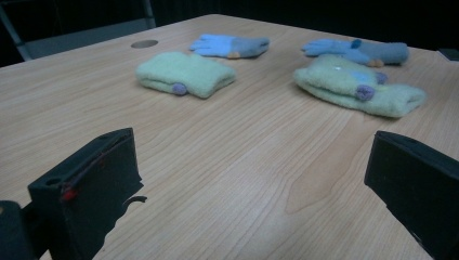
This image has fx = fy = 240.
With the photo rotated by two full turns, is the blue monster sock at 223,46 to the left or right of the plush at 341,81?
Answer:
left
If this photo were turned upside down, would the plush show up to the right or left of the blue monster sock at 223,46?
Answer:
left
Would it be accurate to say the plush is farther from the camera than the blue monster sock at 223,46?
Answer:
no
